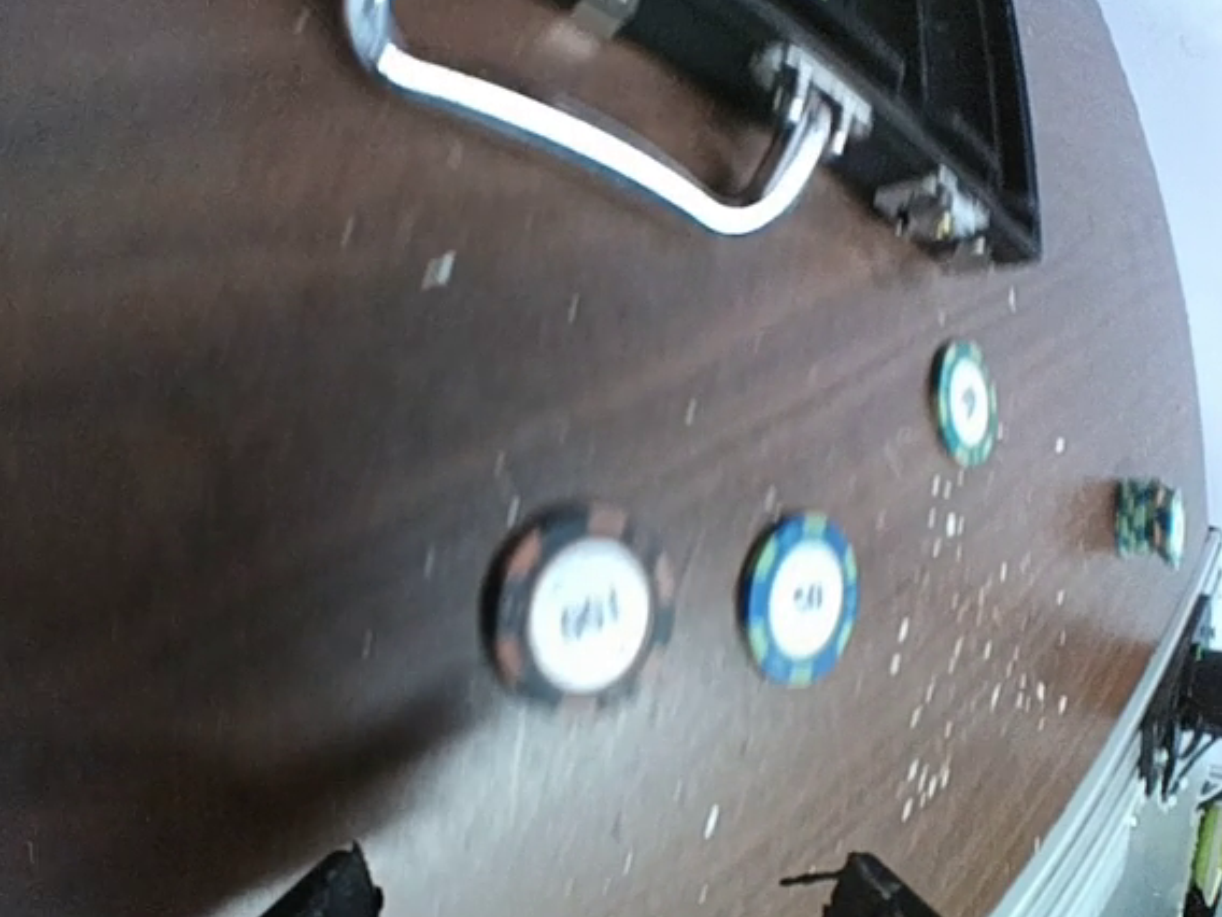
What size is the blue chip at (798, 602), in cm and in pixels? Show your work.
Real span ~ 4.2 cm
Edge pixels: (798, 513), (798, 687)
Apparent span = 687 - 513 = 174 px
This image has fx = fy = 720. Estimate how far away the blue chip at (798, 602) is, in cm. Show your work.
Distance from the camera = focal length * real span / apparent span = 720 * 4.2 / 174 = 17.4 cm
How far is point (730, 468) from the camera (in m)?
0.157
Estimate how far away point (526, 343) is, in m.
0.129
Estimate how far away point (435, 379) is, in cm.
12.0
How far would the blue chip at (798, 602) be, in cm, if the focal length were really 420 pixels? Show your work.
Distance from the camera = focal length * real span / apparent span = 420 * 4.2 / 174 = 10.1 cm
